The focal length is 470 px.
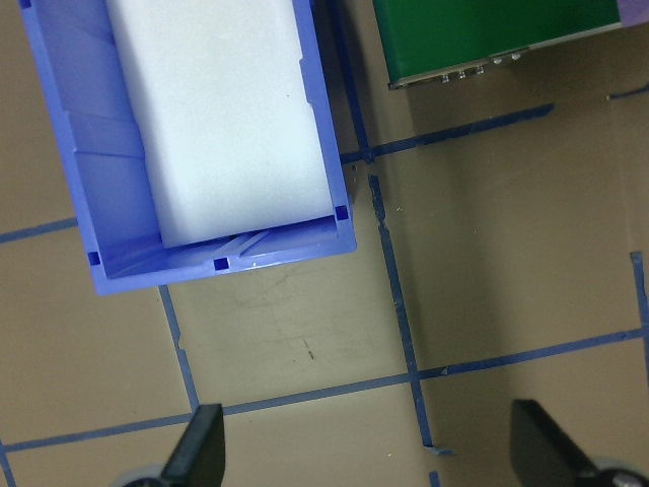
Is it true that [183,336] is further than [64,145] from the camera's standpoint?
Yes

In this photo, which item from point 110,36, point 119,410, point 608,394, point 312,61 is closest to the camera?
point 312,61

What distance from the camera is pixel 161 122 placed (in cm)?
44.5

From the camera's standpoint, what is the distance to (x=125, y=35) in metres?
0.433

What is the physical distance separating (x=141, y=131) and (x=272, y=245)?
7.17 inches

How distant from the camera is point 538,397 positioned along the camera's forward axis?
0.500 meters

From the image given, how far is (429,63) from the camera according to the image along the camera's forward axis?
386mm

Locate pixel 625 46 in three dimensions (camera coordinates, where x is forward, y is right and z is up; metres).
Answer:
(0.439, 0.279, 0.186)

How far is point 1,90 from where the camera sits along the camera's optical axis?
0.483 meters

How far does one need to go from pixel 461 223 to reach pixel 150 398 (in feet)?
1.284

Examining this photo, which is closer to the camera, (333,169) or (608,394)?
(333,169)

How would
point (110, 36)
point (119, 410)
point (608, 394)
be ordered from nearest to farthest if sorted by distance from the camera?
point (110, 36)
point (608, 394)
point (119, 410)

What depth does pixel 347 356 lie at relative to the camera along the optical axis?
50.6 cm

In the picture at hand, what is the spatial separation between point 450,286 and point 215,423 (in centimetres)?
39.0

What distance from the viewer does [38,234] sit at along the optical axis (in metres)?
0.505

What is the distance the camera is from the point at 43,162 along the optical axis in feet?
1.614

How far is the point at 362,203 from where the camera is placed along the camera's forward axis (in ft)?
1.569

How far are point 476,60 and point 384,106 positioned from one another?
0.103 meters

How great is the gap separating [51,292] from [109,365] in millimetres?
102

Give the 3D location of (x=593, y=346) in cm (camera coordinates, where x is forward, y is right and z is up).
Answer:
(48.7, 27.6, -10.7)

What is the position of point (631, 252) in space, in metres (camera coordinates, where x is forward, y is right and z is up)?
(0.470, 0.304, -0.008)

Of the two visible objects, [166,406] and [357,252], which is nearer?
[357,252]

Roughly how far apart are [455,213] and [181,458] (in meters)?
0.406
